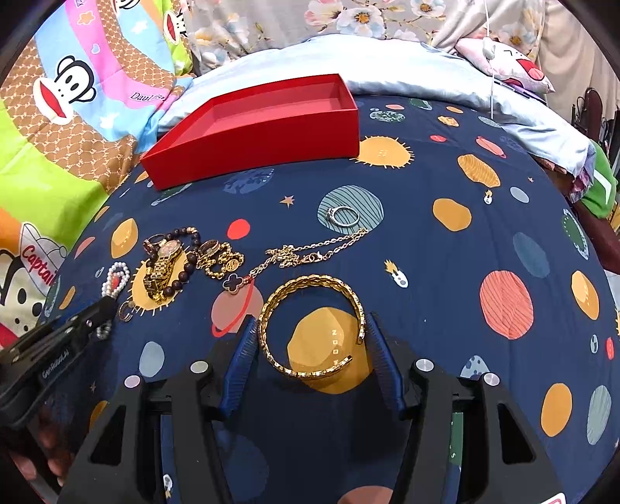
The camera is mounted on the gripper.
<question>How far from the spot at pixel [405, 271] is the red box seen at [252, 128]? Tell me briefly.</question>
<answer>That's roughly 17.5cm.</answer>
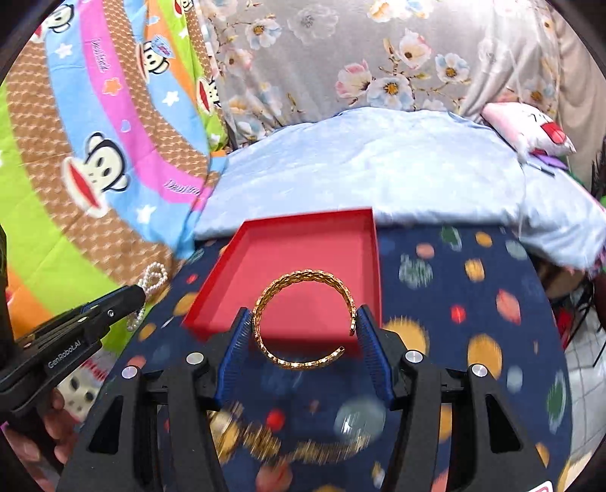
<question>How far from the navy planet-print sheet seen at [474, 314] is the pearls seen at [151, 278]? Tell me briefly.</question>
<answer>That's roughly 55.3cm.</answer>
